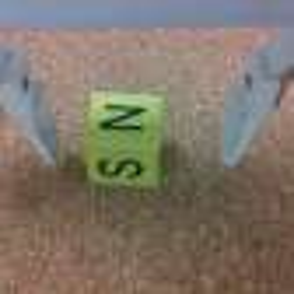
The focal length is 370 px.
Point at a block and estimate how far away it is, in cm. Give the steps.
Position in the image: (124, 134)
Edges: (122, 96), (122, 183)
Apparent span = 183 - 96 = 87 px
Physical span ≈ 4.4 cm
Depth = focal length · physical span / apparent span = 370 · 4.4 / 87 = 18.7 cm
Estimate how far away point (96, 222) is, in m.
0.180
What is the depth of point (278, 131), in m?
0.221
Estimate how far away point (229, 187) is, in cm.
19.5
